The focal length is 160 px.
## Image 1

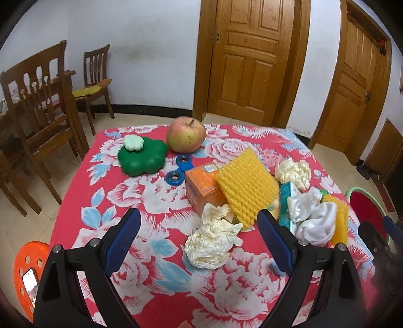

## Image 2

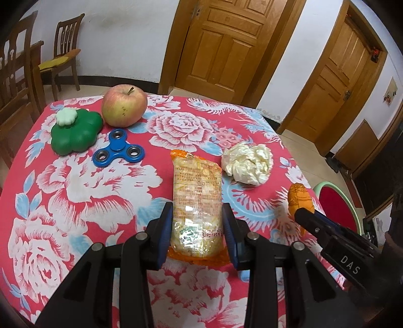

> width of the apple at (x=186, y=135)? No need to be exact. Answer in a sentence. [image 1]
I'd estimate 0.07 m.
